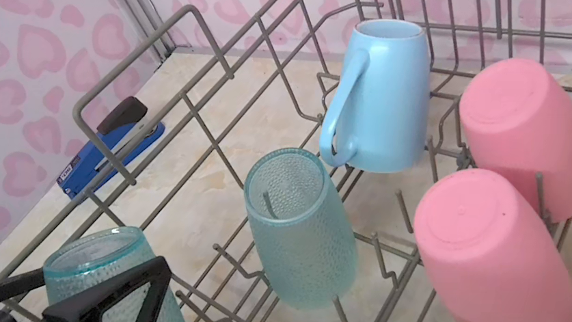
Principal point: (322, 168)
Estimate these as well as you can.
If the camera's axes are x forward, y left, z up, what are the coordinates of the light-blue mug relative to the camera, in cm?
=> (37.2, -4.2, 4.2)
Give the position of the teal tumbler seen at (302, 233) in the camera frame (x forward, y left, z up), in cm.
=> (29.7, 1.4, -3.2)
